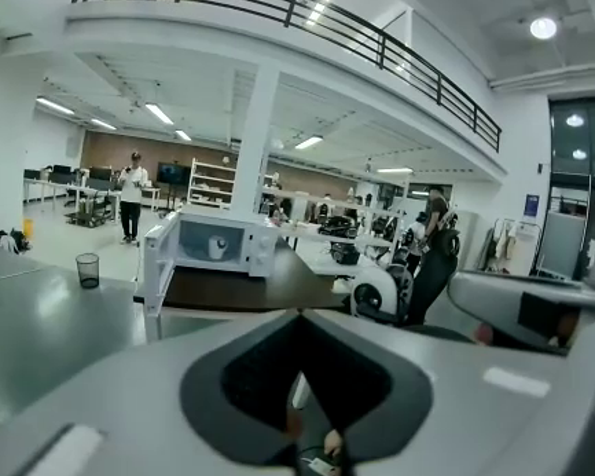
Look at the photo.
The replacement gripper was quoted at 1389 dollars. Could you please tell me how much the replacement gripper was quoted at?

The replacement gripper was quoted at 1389 dollars.

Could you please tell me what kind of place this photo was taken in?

It looks like a large indoor workshop or lab with an upper balcony.

By what amount is the surface at (474, 191) deeper than the surface at (470, 293)?

3929 mm.

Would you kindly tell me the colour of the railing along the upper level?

The railing is black.

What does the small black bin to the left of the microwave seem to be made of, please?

Wire or metal mesh

